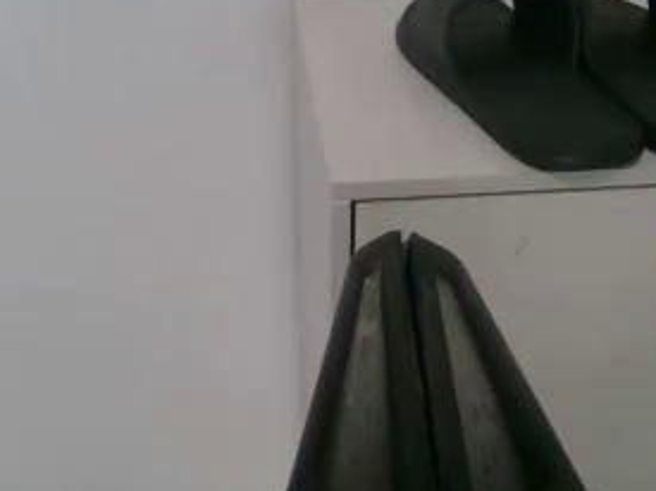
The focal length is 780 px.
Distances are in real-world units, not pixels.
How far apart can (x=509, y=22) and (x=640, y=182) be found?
130 mm

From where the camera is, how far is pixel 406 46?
16.22 inches

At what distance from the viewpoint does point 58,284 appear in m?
0.635

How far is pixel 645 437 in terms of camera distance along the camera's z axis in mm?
439

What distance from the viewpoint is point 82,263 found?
2.058 ft

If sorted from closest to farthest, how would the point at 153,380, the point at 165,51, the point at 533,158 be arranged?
the point at 533,158 < the point at 165,51 < the point at 153,380

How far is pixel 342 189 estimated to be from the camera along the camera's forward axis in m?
0.312

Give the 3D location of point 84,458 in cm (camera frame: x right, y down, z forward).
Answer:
(-23.6, 20.7, 74.9)

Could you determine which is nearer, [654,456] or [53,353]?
[654,456]

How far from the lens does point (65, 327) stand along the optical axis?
0.660 m

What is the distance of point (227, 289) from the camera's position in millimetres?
652

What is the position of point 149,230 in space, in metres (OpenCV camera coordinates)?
(-0.140, -0.012, 0.617)

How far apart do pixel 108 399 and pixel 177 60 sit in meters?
0.324

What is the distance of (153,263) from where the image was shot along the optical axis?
0.632m

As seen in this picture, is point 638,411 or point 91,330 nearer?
point 638,411

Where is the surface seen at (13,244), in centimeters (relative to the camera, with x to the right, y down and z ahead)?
(-24.5, 0.0, 61.1)

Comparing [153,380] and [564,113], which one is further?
[153,380]

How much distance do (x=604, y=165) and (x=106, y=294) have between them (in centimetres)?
44.2

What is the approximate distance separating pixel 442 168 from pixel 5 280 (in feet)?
1.428

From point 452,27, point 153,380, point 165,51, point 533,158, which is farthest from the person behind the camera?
point 153,380

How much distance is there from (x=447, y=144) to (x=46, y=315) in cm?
43.3

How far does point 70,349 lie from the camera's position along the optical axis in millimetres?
671

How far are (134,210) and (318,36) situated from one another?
22.9 centimetres
